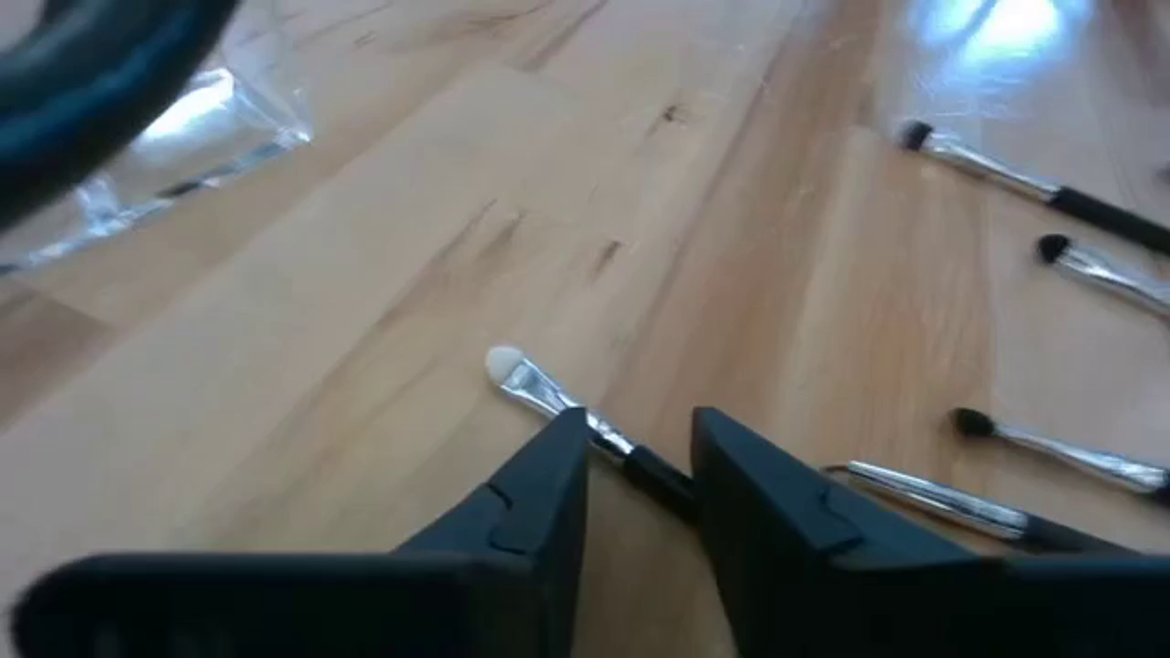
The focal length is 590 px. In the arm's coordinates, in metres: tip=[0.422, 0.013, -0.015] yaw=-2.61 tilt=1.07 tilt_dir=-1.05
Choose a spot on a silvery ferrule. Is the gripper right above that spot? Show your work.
Silvery ferrule: pixel (609, 435)
Where the gripper would land: (643, 440)
Offset right in the picture ≈ -0.007 m
Offset up in the picture ≈ 0.000 m
Picture right, in the arm's axes = (cos(yaw), sin(yaw)) = (cos(-2.61), sin(-2.61)) = (-0.862, -0.507)
Picture up, in the arm's axes = (-sin(yaw), cos(yaw)) = (0.507, -0.862)
Move = offset right · picture right + offset up · picture up = -0.007 · (-0.862, -0.507) + 0.000 · (0.507, -0.862) = (0.006, 0.004) m
New position = tip + move = (0.422, 0.013) + (0.006, 0.004) = (0.428, 0.017) m
Distance to move = √(0.006² + 0.004²) = 0.007 m
Lined up (within 0.02 m)? 0.007 < 0.02, so yes
